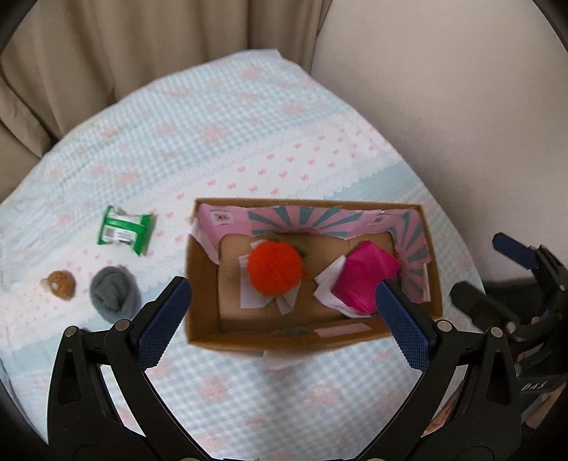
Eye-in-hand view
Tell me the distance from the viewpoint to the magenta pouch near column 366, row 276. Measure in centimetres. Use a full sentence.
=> The range from the camera to the magenta pouch near column 366, row 276 is 26.4 cm.
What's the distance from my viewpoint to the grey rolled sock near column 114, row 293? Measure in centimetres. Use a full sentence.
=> The grey rolled sock near column 114, row 293 appears at a camera distance of 21.9 cm.
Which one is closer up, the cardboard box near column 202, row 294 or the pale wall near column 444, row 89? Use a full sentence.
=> Weighing the cardboard box near column 202, row 294 against the pale wall near column 444, row 89 for camera distance, the nearer is the cardboard box.
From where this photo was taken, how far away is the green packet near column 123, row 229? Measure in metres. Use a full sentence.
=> In this image, the depth of the green packet near column 123, row 229 is roughly 0.268 m.
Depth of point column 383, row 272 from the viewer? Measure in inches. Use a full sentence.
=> Seen from the camera, point column 383, row 272 lies at a depth of 10.4 in.
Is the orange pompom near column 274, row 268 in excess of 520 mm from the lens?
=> No
